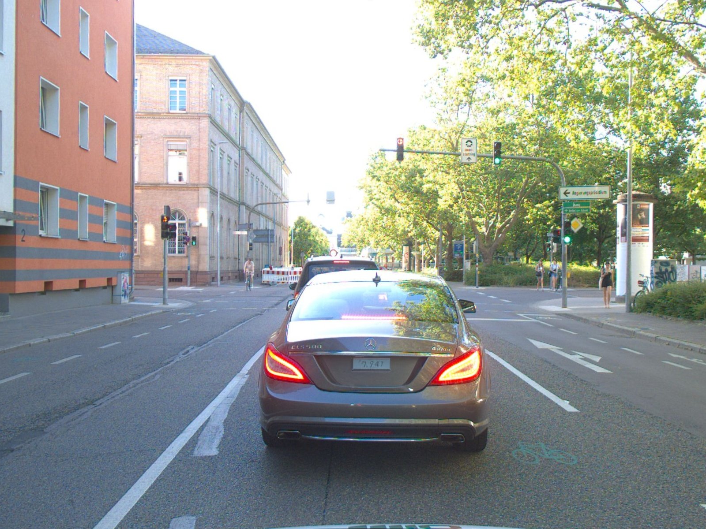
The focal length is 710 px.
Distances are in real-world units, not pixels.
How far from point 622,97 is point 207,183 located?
28556mm

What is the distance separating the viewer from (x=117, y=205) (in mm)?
25580

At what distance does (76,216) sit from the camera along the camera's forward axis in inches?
860

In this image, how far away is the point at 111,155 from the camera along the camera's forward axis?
84.0 feet

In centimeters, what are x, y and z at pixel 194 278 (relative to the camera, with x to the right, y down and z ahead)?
(-977, 81, 4424)

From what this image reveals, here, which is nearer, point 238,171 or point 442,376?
point 442,376

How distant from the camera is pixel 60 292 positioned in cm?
2114

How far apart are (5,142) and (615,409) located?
613 inches

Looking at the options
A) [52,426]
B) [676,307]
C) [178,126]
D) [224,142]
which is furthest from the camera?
[224,142]

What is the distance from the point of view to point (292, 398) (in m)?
5.06

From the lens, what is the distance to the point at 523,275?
49372mm

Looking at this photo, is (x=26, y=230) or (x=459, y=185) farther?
(x=459, y=185)

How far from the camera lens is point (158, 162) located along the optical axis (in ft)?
145

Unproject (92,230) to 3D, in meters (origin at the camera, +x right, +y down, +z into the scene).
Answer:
(-8.41, -1.05, 23.15)

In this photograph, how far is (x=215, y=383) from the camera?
9247mm

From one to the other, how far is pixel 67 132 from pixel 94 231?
3477 millimetres

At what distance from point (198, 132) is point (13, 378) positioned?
1425 inches

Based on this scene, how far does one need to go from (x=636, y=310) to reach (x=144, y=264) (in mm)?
31093

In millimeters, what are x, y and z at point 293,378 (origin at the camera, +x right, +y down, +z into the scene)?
(-420, 767, 5050)

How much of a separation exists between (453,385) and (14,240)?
16059 millimetres

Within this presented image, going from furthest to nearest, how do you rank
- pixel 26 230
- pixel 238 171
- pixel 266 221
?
1. pixel 266 221
2. pixel 238 171
3. pixel 26 230

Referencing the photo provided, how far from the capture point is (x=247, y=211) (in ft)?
193

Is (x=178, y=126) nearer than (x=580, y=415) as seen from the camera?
No
